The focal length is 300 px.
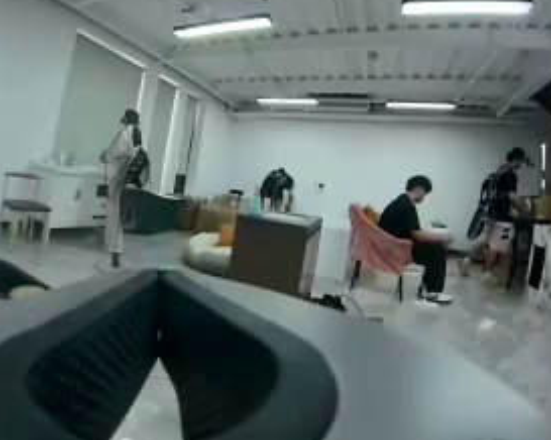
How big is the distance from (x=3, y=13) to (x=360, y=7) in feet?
12.526

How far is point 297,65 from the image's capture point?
180.69 inches

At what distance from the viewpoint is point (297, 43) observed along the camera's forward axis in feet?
11.827

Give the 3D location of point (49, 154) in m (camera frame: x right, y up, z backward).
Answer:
(-2.514, 0.624, -2.752)

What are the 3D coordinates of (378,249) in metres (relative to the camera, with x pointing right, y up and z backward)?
(1.045, -0.315, -3.344)

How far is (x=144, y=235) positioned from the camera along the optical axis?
396.6 cm

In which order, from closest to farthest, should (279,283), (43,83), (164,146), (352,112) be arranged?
(279,283) → (43,83) → (164,146) → (352,112)

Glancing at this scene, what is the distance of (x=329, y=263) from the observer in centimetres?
383.0

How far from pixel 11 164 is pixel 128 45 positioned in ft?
7.984

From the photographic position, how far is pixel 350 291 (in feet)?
11.252

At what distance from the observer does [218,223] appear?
15.522 feet

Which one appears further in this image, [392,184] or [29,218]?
[392,184]

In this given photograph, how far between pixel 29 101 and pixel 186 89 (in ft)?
8.875

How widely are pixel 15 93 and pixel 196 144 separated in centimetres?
301.4

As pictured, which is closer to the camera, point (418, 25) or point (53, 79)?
point (53, 79)

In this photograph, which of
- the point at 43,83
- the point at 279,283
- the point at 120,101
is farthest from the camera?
the point at 120,101

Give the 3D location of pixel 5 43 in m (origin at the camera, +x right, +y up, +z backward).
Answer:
(-2.573, 1.624, -1.812)

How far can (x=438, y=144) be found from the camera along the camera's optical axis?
5415mm

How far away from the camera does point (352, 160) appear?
5.554m

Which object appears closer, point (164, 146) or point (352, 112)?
point (164, 146)

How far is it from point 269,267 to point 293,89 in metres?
3.895

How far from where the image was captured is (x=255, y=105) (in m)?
5.612

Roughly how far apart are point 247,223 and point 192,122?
349.1cm
